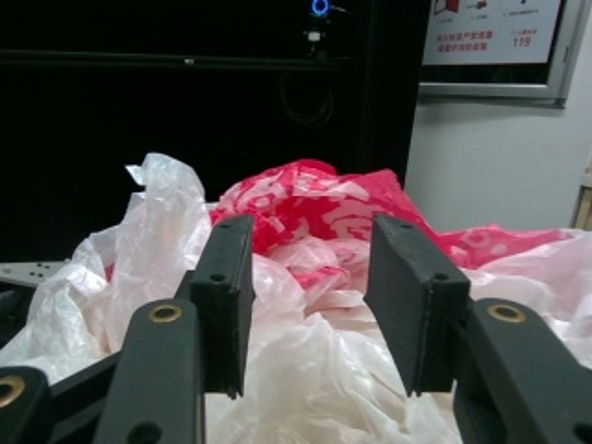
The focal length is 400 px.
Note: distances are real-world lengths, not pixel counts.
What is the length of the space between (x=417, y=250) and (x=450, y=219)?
1.71 meters

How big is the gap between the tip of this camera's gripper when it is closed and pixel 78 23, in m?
1.24

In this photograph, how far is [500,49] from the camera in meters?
1.38

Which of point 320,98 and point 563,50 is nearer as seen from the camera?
point 563,50

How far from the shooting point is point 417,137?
1.74 m

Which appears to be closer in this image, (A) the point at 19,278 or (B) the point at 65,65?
(A) the point at 19,278

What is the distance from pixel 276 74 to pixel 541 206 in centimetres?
102.7

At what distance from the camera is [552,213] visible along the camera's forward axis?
1.38 m

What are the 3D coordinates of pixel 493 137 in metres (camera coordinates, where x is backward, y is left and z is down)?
(-1.480, -0.712, -0.305)

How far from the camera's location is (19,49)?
1.00m

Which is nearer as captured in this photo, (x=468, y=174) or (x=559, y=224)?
(x=559, y=224)

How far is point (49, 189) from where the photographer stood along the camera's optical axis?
1.15m

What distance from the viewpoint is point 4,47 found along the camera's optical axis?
982mm

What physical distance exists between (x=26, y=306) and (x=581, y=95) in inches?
59.02

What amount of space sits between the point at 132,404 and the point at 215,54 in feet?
4.54

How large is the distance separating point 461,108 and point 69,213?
4.705 ft

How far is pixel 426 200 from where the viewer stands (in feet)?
5.77

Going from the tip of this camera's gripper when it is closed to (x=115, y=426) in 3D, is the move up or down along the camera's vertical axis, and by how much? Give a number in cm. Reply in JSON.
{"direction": "down", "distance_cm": 1.8}

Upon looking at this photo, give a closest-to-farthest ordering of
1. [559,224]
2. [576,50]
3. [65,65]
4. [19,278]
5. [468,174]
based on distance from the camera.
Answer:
[19,278], [65,65], [576,50], [559,224], [468,174]

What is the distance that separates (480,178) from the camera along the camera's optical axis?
155.2cm

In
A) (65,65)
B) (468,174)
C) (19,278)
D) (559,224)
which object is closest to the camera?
(19,278)

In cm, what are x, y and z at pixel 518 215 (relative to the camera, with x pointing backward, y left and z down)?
(-146.5, -79.5, -2.3)

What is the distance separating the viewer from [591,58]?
1.21 metres

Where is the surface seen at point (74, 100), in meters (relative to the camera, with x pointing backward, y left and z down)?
(-1.111, 0.629, -0.345)

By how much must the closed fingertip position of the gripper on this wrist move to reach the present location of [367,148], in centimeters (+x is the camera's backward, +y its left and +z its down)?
(-149.7, -27.8, -29.7)

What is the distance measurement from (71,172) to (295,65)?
82.2 centimetres

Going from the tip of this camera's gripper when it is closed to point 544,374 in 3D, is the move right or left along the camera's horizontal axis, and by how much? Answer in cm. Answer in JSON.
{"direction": "right", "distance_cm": 3.0}
